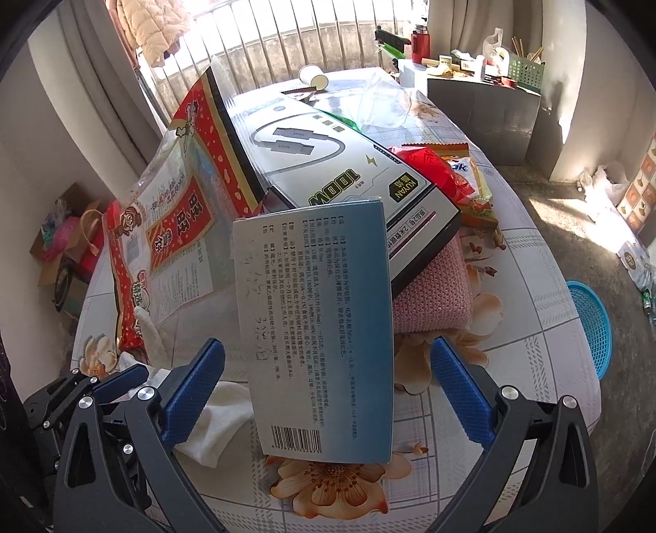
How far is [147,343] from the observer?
0.537 feet

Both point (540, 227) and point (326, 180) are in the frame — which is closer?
point (326, 180)

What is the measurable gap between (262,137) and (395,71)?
2.09 meters

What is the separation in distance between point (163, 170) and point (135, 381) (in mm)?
206

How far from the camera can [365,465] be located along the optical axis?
120mm

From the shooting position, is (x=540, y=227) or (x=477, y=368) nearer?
(x=477, y=368)

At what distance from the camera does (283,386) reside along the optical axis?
0.11 m

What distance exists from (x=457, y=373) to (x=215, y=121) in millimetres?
197

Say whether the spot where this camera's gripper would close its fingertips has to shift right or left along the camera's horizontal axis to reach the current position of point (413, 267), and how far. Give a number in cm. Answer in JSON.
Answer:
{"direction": "right", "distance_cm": 5.0}

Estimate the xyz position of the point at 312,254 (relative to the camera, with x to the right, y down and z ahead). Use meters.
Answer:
(-0.005, -0.007, 0.106)

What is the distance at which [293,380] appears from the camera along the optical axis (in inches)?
4.27

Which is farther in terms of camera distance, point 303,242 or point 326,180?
point 326,180

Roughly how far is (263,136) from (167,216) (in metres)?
0.12

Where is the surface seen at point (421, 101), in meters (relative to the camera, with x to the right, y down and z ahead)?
(0.172, -0.304, 0.354)

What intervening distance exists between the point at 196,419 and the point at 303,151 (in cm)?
16.4

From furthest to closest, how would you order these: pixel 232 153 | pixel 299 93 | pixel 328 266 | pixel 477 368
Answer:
pixel 299 93 → pixel 232 153 → pixel 328 266 → pixel 477 368

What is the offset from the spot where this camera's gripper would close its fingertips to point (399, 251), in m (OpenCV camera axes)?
(0.040, -0.047, 0.007)

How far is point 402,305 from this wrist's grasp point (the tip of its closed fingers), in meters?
0.05

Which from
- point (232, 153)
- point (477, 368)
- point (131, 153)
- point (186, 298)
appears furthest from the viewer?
point (131, 153)

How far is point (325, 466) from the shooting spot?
0.407 ft

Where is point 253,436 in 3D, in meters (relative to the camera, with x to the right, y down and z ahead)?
(-0.049, 0.114, 0.141)

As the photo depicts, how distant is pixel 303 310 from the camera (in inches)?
4.22

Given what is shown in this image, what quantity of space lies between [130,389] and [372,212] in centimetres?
21.1

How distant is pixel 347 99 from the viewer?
15.41 inches

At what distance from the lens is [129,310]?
0.20m

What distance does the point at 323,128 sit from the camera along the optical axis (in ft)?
0.55

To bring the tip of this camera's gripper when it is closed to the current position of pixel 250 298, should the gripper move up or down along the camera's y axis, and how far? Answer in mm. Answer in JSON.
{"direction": "up", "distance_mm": 23}
